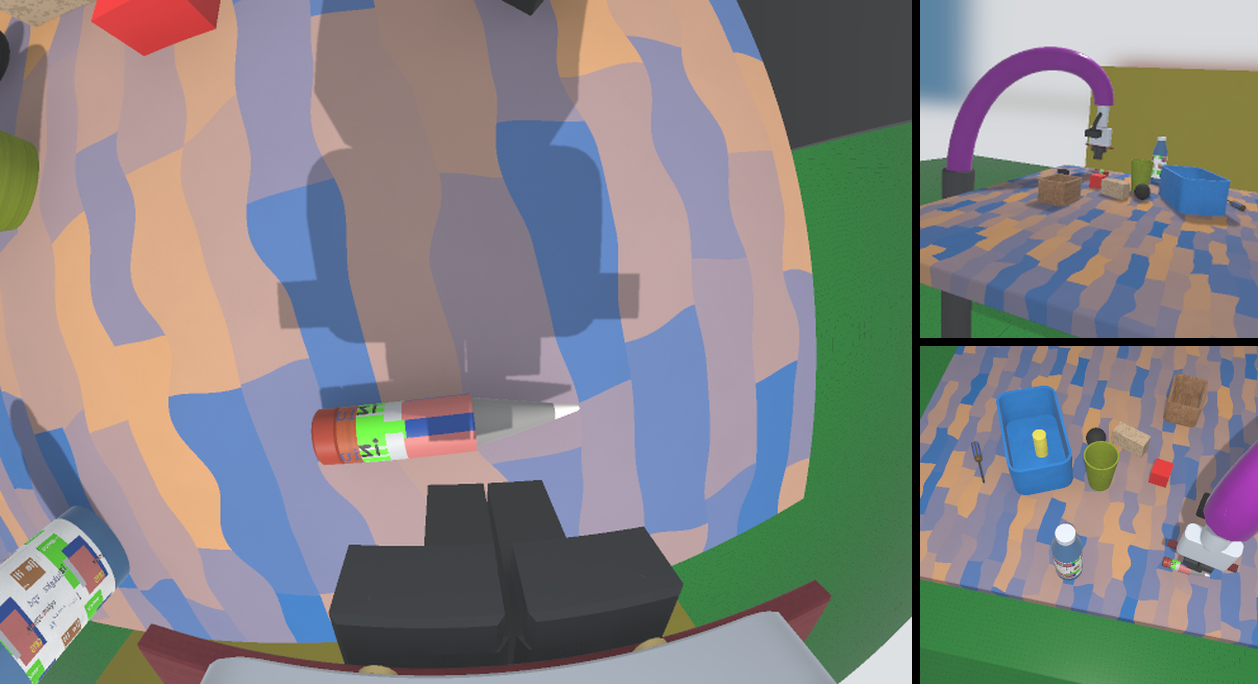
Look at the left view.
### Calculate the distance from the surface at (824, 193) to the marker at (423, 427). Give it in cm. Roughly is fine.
In the real scene, the surface at (824, 193) and the marker at (423, 427) are separated by 164 centimeters, point to point.

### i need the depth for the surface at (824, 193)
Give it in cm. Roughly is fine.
The z-distance from the camera to the surface at (824, 193) is 98 centimeters.

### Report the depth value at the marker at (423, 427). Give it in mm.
The marker at (423, 427) has a depth from the camera of 121 millimeters.

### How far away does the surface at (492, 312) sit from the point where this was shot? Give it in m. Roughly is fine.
The surface at (492, 312) sits 0.13 meters from the camera.

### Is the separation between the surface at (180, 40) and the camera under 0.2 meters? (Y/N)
Y

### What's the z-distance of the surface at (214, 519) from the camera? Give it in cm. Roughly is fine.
Looking through the camera, the surface at (214, 519) is about 14 centimeters away.

